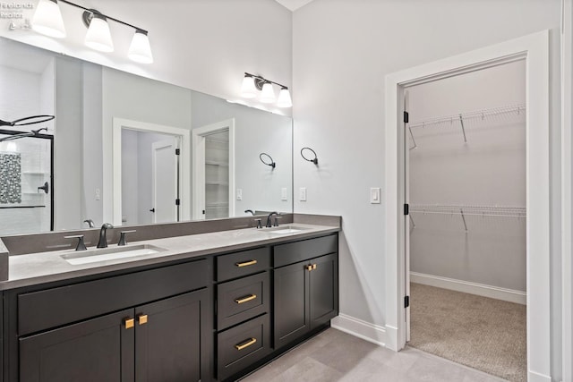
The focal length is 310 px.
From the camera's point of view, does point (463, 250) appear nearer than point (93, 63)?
No

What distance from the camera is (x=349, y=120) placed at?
2.58 m

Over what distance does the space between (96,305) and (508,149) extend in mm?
3762

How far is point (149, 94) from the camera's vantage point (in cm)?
205

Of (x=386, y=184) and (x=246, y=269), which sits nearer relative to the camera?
(x=246, y=269)

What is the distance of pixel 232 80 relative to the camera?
256 centimetres

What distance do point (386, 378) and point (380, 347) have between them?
16.2 inches

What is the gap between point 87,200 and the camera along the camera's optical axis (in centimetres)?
179

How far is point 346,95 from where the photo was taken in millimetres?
2605

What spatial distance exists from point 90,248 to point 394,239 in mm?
1956

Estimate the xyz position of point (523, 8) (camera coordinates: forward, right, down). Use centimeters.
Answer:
(180, 136, -105)

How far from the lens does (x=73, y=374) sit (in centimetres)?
124

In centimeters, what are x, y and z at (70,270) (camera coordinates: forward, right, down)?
(122, -84, 31)

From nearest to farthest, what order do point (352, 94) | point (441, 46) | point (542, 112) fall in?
point (542, 112) < point (441, 46) < point (352, 94)

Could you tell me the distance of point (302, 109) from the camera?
2939 millimetres

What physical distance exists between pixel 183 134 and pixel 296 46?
1.50 m

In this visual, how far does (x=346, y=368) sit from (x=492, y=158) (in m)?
2.69

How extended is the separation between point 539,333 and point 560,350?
113mm

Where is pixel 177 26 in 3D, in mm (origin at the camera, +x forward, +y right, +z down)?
(2182, -760, -1151)

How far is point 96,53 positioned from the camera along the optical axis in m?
1.81

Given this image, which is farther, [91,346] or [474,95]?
[474,95]

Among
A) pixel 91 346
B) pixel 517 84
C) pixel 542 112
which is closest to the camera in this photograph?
pixel 91 346

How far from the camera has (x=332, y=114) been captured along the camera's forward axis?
269 cm
